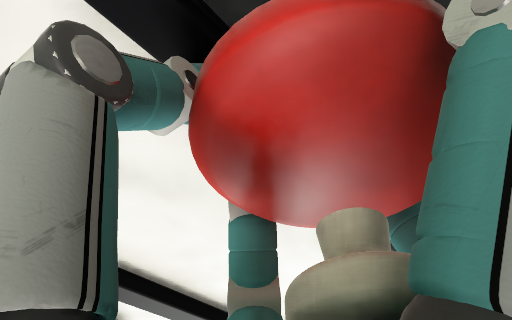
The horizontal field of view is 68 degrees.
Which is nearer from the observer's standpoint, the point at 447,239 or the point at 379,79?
the point at 447,239

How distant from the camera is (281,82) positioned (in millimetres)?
83

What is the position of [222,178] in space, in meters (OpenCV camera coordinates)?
(-0.009, 0.005, 0.107)

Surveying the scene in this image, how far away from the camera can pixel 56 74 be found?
0.062 m

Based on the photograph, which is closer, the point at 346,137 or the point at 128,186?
the point at 346,137

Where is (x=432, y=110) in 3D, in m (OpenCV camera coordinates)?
(0.041, -0.012, 0.089)

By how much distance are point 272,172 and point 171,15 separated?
0.057 metres

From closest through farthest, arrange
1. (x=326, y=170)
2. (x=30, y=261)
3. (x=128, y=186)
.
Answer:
1. (x=30, y=261)
2. (x=326, y=170)
3. (x=128, y=186)

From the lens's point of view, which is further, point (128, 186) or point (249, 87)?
point (128, 186)

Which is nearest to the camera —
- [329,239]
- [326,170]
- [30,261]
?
[30,261]

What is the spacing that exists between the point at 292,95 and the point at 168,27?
5.4 centimetres

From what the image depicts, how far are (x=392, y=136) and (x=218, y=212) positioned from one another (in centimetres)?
13.5

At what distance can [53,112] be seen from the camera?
5.7 centimetres

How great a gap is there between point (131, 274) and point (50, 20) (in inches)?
7.17

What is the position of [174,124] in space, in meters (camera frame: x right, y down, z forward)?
(-0.022, -0.010, 0.103)

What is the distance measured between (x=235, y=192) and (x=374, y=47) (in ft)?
0.184

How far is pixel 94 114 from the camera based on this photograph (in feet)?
0.201

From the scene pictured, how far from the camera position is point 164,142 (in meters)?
0.173

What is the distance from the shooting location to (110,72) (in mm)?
70

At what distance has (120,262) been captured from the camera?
0.838 ft

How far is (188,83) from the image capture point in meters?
0.098

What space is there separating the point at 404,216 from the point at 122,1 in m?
0.110

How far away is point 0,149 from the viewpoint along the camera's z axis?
5.3 centimetres
